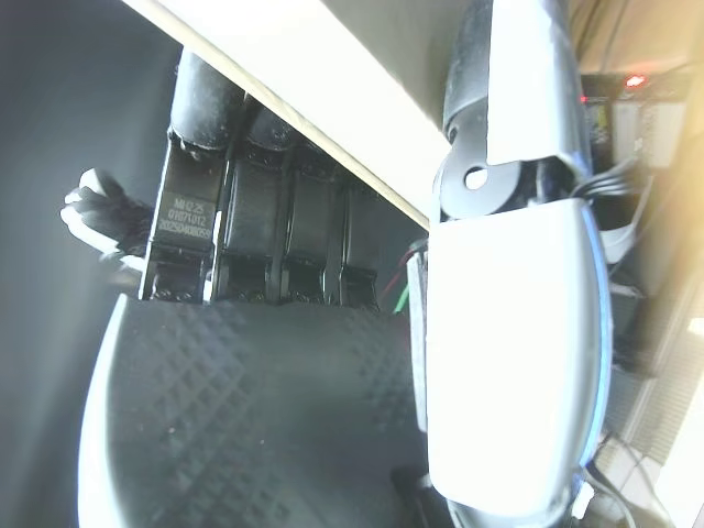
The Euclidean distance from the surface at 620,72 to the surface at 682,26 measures 8.9 centimetres.
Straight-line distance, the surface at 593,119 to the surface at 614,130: 4.0 centimetres.
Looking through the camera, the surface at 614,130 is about 62.4 centimetres away.
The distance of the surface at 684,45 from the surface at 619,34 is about 9.8 centimetres.
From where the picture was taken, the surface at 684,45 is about 50.5 centimetres away.
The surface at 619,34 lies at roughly 56.5 centimetres from the camera.
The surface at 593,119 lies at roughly 63.0 centimetres from the camera.
